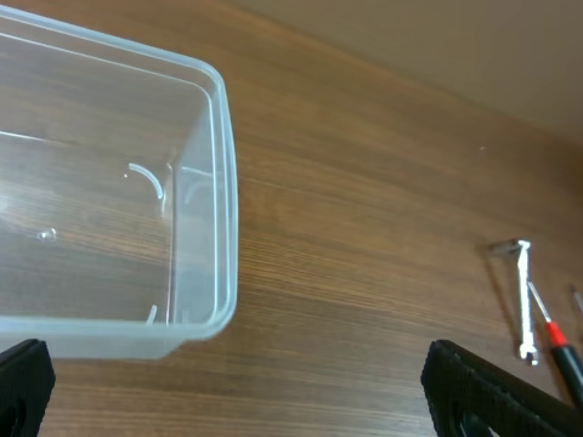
my fingertips and the container located at x=44, y=189, less than 17 cm apart?
Options: Yes | No
No
my fingertips and the wrench located at x=516, y=247, less than 80 cm apart?
Options: Yes | No
Yes
